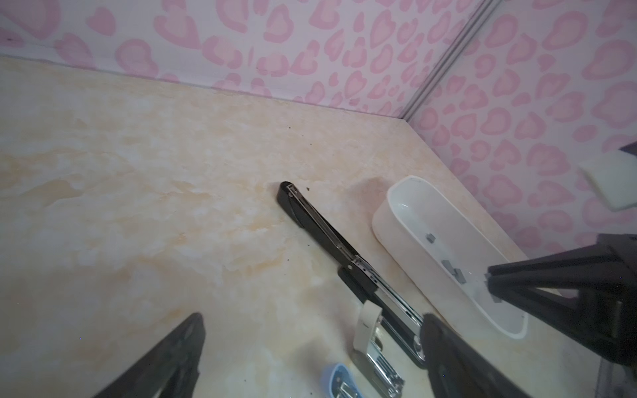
Query: Sideways, where's the white tray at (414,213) compared to the fingertips? Answer in centimetres. Just the number. Use signs: + is right.
Result: 21.8
Query: What is the forward (approach-axis) distance from the jaw tips to the white tray? Answer in centimetres. Just the number.
Result: 32.8
